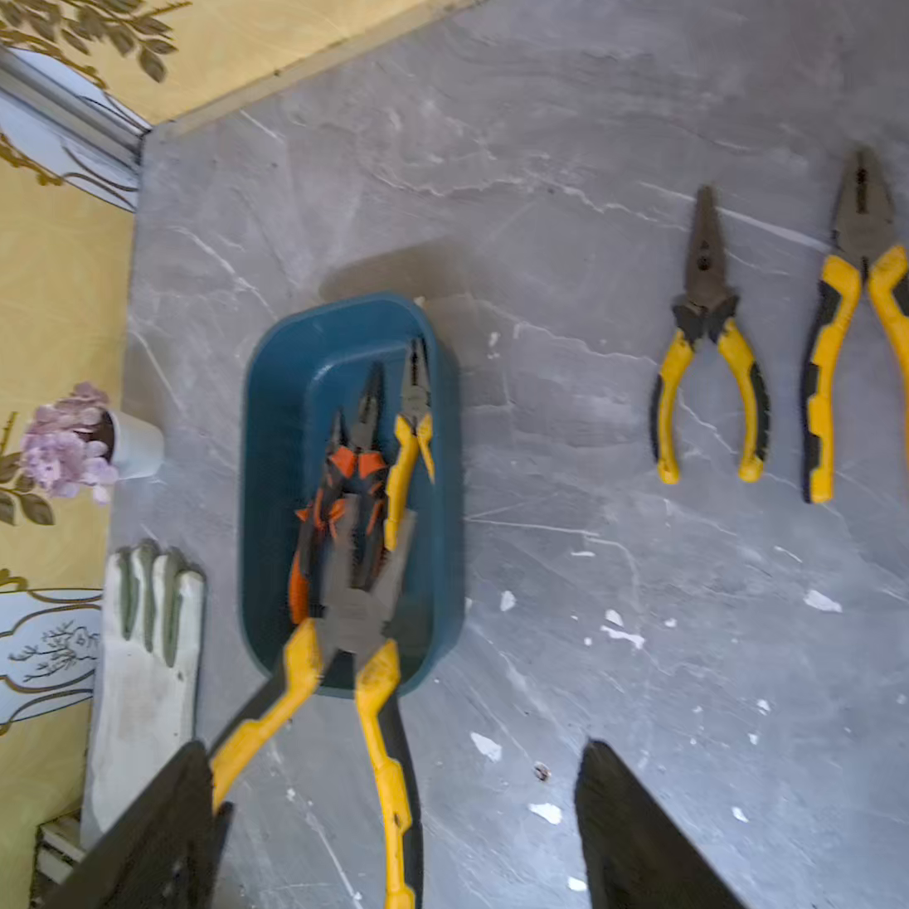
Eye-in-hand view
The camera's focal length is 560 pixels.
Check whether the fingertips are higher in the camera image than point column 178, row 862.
yes
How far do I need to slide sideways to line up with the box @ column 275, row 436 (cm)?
left 8.6 centimeters
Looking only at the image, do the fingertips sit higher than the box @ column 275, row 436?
no
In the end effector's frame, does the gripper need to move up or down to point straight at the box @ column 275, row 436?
down
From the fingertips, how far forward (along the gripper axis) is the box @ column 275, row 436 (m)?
0.338 meters
